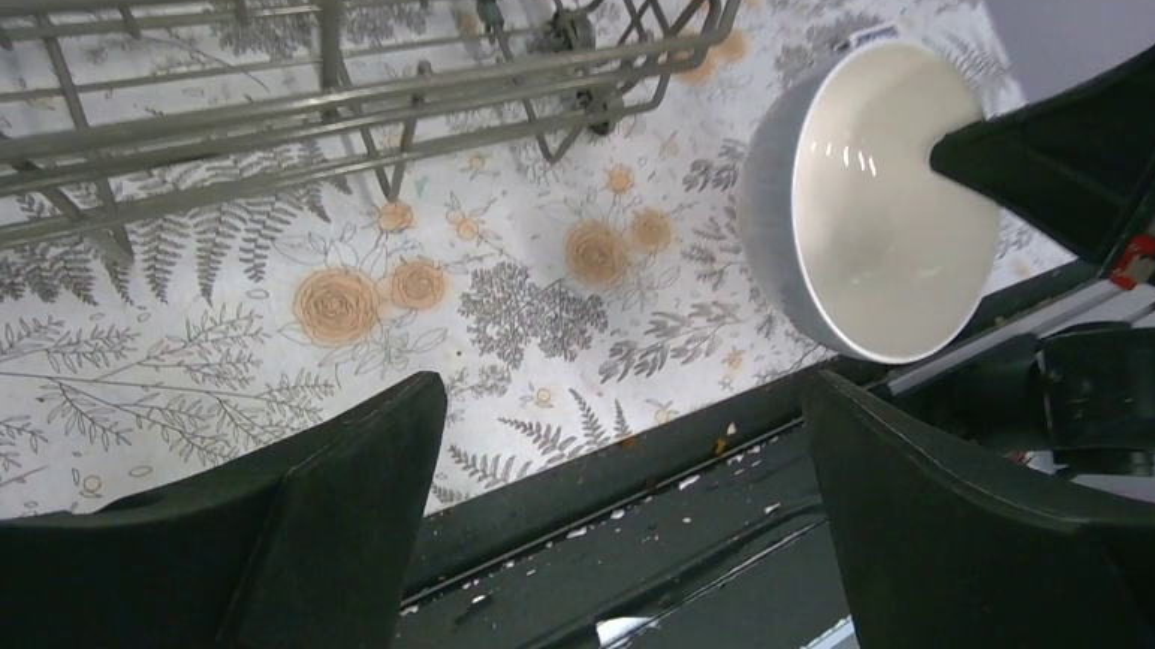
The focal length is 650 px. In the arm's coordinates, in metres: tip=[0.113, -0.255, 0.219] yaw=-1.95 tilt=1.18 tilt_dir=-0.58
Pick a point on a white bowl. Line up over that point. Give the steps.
White bowl: pixel (869, 237)
Spot straight below the gripper: (460, 429)
Gap right in the picture ≈ 0.142 m
Gap up in the picture ≈ 0.077 m
Picture right, in the arm's axes = (cos(yaw), sin(yaw)) = (cos(-1.95), sin(-1.95)) = (-0.370, -0.929)
Picture up, in the arm's axes = (-sin(yaw), cos(yaw)) = (0.929, -0.370)
Move = gap right × picture right + gap up × picture up = 0.142 × (-0.370, -0.929) + 0.077 × (0.929, -0.370) = (0.019, -0.160) m
New position = tip + move = (0.113, -0.255) + (0.019, -0.160) = (0.132, -0.415) m
Distance to move = √(0.019² + (-0.160)²) = 0.161 m
Lined up before moving (within 0.02 m)? 0.161 ≥ 0.02, so no
